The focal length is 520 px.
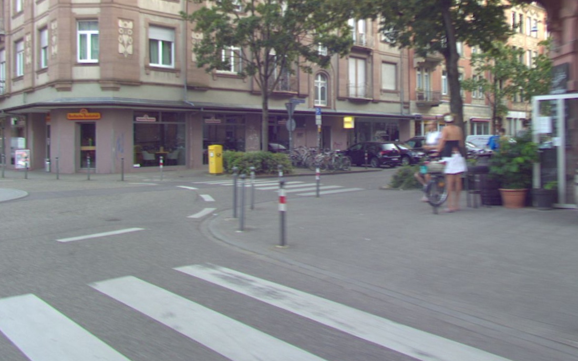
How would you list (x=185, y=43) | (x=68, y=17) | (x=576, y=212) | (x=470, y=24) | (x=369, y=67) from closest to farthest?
(x=576, y=212), (x=470, y=24), (x=68, y=17), (x=185, y=43), (x=369, y=67)

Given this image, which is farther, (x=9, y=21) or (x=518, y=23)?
(x=9, y=21)

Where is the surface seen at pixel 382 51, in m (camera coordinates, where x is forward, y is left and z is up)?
(37.67, -6.92, 9.25)

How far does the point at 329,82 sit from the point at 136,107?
1434 cm

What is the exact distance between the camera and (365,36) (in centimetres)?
3581

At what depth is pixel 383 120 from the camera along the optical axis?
37.7m

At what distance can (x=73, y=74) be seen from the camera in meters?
24.5

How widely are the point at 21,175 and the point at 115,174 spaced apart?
4.53 m

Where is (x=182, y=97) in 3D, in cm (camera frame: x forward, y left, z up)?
(2685, 546, 416)

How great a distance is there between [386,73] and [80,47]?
71.8 feet

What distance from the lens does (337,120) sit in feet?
113

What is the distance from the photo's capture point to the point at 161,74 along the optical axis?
26144mm

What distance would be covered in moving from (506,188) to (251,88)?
21395 millimetres

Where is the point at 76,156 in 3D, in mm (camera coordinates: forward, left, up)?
(24969, 9927, 1137)

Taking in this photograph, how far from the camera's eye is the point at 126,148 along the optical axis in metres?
25.0

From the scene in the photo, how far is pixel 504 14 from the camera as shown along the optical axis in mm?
15324

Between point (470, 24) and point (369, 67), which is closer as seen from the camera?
point (470, 24)

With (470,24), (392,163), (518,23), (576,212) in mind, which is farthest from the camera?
(392,163)

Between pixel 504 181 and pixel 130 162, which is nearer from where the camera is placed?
pixel 504 181

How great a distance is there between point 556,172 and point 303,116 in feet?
77.0

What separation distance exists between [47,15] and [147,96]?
21.0 feet

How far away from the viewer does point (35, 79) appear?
2727cm

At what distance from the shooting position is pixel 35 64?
27161mm
